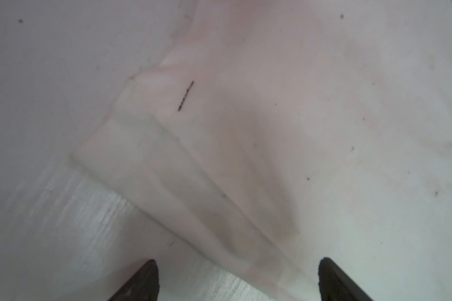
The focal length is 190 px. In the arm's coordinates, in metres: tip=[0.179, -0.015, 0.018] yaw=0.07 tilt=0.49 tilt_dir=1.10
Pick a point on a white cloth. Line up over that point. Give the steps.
White cloth: at (333, 147)
Going straight down, the gripper lands at: (227, 258)
Error right in the picture ≈ 0.064 m
Error up in the picture ≈ 0.059 m
Picture right, in the arm's axes = (cos(yaw), sin(yaw)) = (cos(0.07), sin(0.07)) = (0.998, 0.070)
Picture up, in the arm's axes = (-sin(yaw), cos(yaw)) = (-0.070, 0.998)
Move = error right × picture right + error up × picture up = 0.064 × (0.998, 0.070) + 0.059 × (-0.070, 0.998) = (0.060, 0.063) m
New position = tip + move = (0.179, -0.015) + (0.060, 0.063) = (0.239, 0.048) m
Length of the move = √(0.060² + 0.063²) = 0.087 m
Lined up already (within 0.02 m)? 0.087 ≥ 0.02, so no
